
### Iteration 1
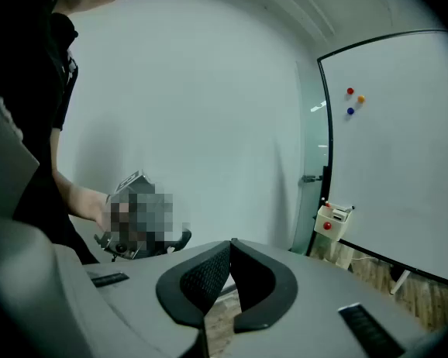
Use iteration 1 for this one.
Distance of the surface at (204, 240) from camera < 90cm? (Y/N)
Y
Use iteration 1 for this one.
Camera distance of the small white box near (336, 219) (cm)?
31.3

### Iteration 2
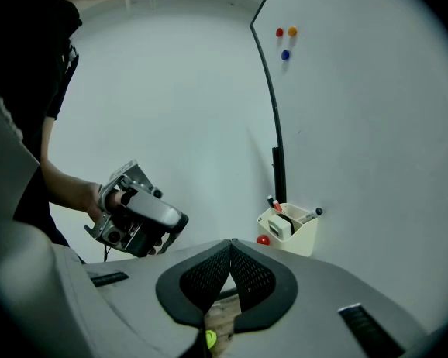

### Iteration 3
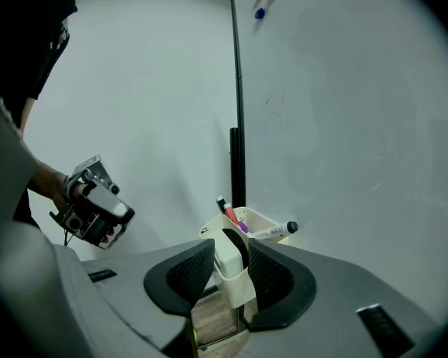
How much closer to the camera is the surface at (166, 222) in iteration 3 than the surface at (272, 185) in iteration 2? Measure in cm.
24.8
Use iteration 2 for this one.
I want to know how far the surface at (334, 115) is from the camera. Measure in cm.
14.0
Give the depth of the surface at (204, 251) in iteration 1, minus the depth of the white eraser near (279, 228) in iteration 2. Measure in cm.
-10.3
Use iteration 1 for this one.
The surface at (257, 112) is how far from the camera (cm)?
77.2
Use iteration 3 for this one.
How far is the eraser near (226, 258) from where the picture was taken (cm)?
11.4
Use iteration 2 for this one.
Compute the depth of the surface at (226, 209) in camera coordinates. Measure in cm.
77.3
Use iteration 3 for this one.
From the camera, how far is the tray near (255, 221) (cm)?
19.9
